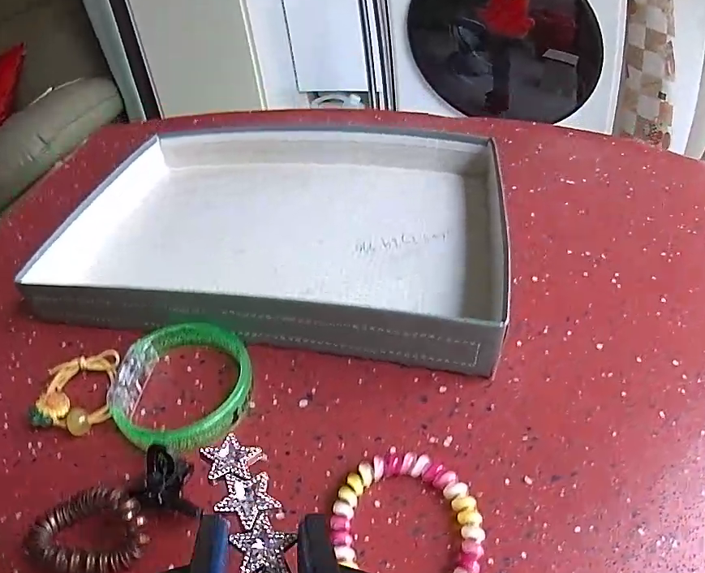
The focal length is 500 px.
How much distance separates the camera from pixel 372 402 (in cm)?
23.2

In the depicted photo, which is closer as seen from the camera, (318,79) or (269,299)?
(269,299)

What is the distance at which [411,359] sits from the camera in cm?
24.3

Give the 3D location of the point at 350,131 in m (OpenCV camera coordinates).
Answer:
(0.002, -0.126, 0.393)

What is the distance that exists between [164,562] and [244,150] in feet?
1.115

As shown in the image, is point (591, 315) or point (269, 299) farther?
point (591, 315)

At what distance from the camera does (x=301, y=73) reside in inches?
52.08

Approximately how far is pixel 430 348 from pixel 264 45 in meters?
1.019

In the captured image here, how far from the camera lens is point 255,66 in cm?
101.1

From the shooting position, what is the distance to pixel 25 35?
1171 millimetres

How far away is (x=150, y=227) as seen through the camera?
36.1cm

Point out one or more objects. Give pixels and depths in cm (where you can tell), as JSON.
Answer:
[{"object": "pink-yellow beaded bracelet", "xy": [436, 533]}, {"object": "star-studded hair clip", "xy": [248, 510], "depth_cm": 11.9}, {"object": "washing machine", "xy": [500, 14], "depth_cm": 107.2}, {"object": "green bangle", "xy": [183, 388]}, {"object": "grey tray", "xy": [483, 346], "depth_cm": 22.7}, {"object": "yellow cord bracelet", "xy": [70, 394]}]

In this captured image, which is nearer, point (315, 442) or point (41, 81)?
point (315, 442)

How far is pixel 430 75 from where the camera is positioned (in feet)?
4.015

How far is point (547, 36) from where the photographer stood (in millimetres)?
1080

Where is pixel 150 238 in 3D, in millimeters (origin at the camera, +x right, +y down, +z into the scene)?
(-146, -40, 349)

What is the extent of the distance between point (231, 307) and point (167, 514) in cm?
10.6

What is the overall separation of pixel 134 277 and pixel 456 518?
251mm
